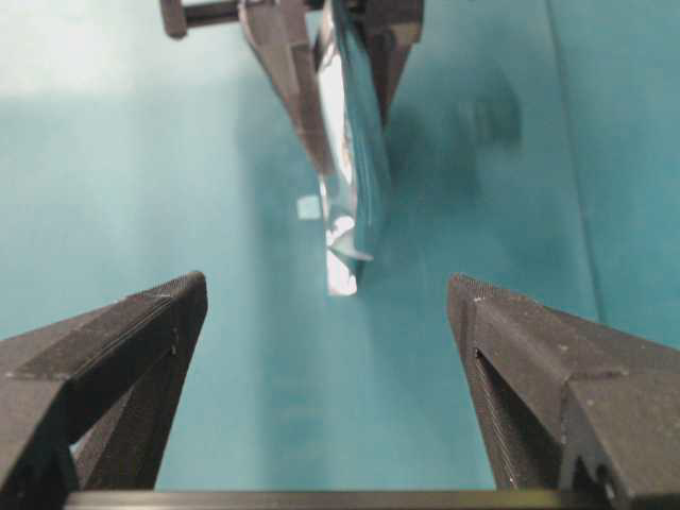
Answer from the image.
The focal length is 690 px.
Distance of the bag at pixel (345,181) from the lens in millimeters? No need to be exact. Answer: 276mm.
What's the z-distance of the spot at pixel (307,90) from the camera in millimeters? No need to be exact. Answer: 322mm.
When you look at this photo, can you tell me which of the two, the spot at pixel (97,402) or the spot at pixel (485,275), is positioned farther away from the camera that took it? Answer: The spot at pixel (485,275).
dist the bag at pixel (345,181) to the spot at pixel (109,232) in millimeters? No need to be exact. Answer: 171mm.
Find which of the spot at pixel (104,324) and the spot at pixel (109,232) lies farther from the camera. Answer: The spot at pixel (109,232).
